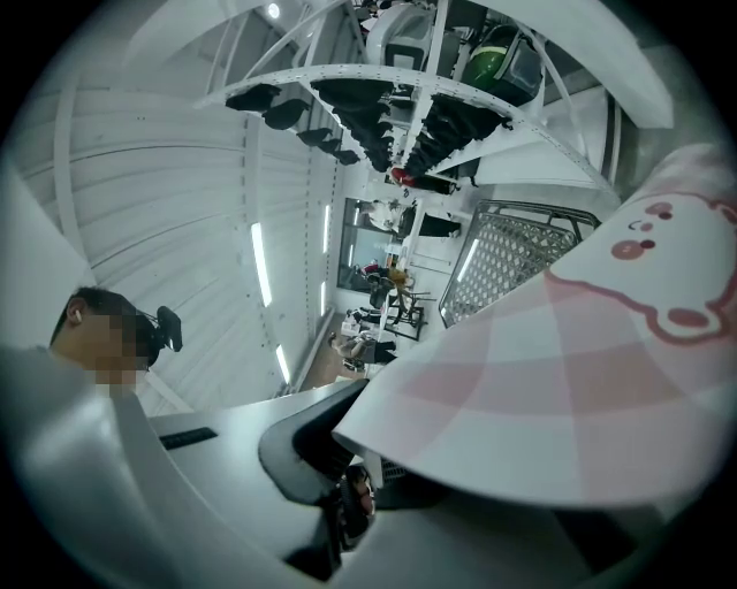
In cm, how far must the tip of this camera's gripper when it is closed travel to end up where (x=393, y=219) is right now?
247.7

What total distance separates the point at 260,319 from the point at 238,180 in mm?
2297

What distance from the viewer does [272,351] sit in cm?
342.2

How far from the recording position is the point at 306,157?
10.010 ft

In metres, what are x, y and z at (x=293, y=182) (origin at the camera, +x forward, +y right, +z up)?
(2.924, -1.461, 2.196)

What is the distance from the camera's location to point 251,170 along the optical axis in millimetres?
1827

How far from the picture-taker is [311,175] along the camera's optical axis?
347.2cm

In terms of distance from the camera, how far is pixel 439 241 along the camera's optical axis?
9.427ft

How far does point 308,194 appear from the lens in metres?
3.734

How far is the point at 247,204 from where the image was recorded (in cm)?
197.1

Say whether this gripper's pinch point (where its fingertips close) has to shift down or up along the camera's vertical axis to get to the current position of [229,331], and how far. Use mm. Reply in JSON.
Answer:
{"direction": "down", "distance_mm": 509}

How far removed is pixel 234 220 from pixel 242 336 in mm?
1772

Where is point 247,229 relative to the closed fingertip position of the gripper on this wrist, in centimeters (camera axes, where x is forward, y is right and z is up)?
(201.2, -171.9, 97.5)

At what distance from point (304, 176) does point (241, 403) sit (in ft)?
15.442

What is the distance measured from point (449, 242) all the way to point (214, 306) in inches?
134.77

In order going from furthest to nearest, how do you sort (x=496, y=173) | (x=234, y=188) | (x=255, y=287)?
(x=255, y=287), (x=234, y=188), (x=496, y=173)

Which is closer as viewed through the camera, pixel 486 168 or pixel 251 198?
pixel 486 168

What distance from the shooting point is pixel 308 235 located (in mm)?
4115

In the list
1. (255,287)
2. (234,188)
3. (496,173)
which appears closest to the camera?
(496,173)

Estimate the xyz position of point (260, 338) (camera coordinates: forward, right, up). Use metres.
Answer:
(2.946, -2.024, -0.865)

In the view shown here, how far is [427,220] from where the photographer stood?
7.206ft

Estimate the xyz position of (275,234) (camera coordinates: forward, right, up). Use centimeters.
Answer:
(288.0, -167.9, 109.3)

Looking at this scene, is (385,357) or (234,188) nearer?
(234,188)

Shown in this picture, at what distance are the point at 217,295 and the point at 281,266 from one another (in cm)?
161.3

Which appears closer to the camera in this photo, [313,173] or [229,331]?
[229,331]

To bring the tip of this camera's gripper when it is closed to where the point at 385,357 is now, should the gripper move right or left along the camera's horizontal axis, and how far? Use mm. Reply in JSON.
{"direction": "right", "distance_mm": 338}

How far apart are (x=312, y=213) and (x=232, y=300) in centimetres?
283.0
